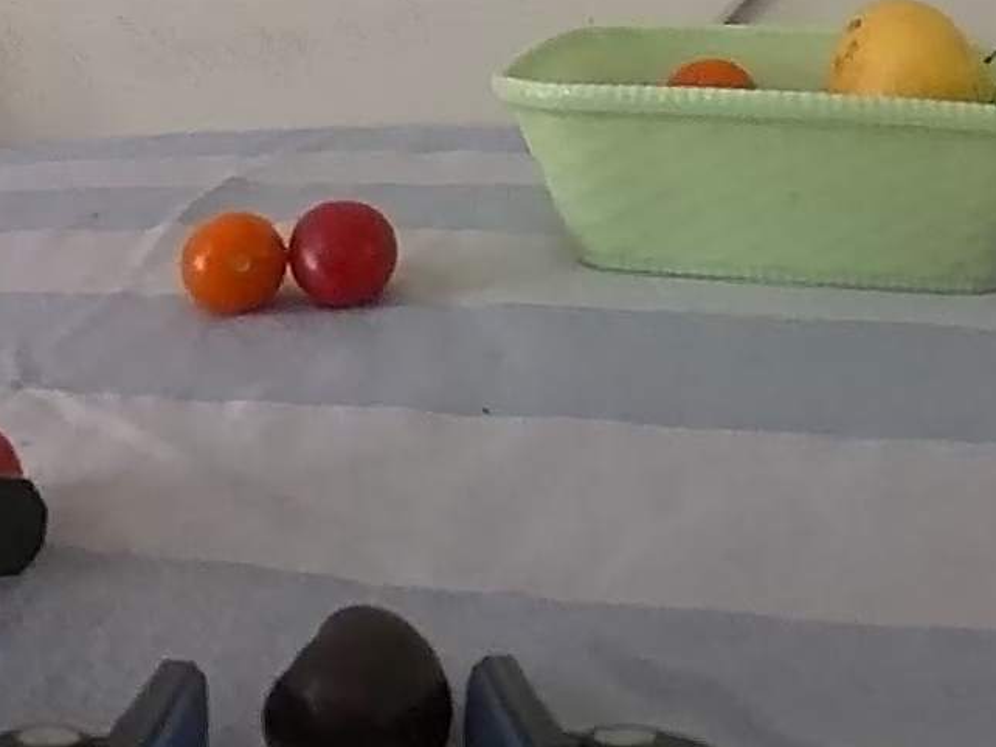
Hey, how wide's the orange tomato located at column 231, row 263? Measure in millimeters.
28 millimeters
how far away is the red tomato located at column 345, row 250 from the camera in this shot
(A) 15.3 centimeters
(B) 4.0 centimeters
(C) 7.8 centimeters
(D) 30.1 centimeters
D
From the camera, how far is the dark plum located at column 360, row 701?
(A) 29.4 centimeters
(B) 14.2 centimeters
B
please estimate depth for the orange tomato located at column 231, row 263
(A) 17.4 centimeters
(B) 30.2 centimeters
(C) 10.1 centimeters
B
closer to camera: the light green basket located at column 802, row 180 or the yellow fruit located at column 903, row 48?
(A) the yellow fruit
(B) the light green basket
B
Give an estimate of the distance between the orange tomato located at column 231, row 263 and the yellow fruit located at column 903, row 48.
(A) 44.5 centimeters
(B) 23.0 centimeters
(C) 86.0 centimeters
B
